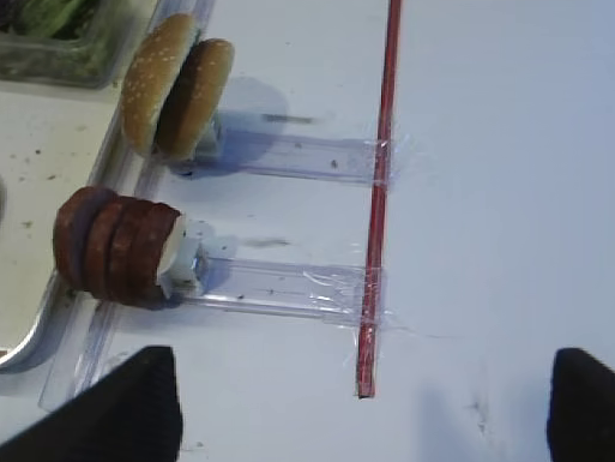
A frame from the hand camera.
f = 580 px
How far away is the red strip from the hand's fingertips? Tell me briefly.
261 mm away.
